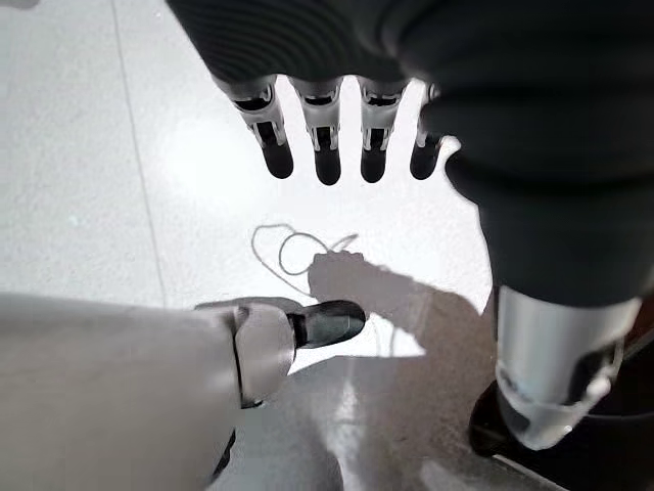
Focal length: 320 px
3D dist the point at <120, 169> to the point at <54, 223> = 13.1 cm.
viewer distance to the point at <327, 280> = 53.0 cm.
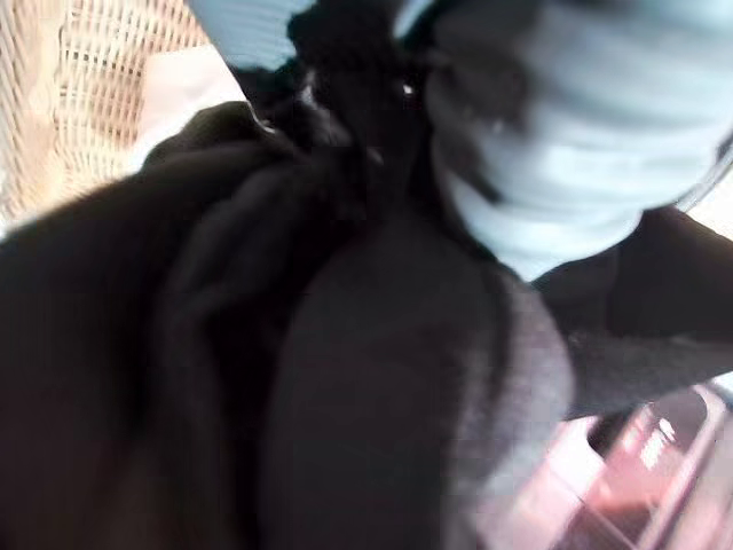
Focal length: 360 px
3D dist the point at <662, 79> to the point at <368, 39> = 4.6 cm.
viewer distance to the point at <403, 110> = 7.1 cm.
